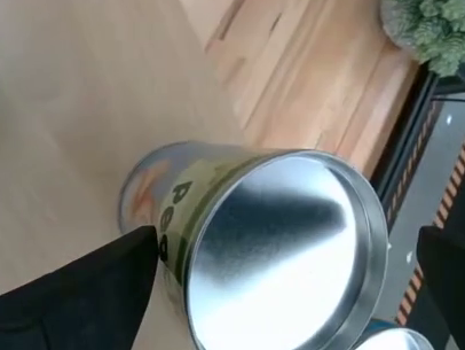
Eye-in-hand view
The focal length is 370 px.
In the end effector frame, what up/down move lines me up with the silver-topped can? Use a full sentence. The tool-frame vertical offset from the gripper line to the silver-topped can comes out to 0.013 meters down.
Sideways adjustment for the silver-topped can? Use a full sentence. Taken left-right from the claw, the silver-topped can is located 0.004 meters to the left.
